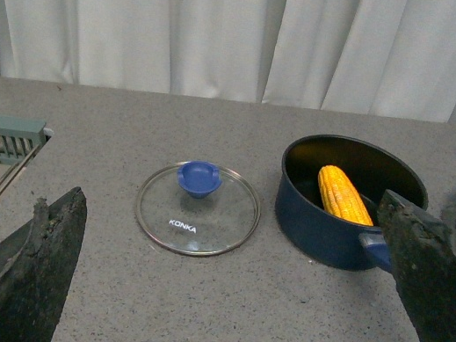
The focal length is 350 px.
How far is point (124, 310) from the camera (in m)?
0.352
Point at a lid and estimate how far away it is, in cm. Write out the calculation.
Location: (196, 223)
Endpoints: (136, 208), (259, 208)
Apparent size = 259 - 136 = 123 px
Actual size ≈ 16.7 cm
Distance from the camera = focal length × actual size / apparent size = 350 × 16.7 / 123 = 47.5 cm
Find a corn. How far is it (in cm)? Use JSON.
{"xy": [343, 201], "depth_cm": 41.9}
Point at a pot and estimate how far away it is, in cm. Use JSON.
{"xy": [339, 243], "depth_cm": 38.1}
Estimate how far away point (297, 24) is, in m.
0.632
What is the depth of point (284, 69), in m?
0.686
